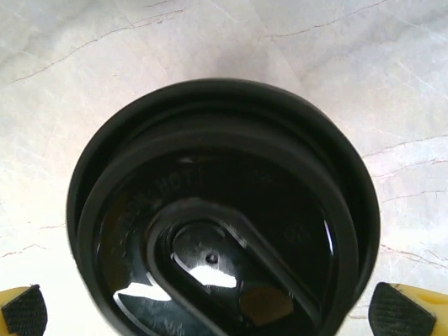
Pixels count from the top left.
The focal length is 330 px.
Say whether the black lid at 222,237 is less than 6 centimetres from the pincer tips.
yes
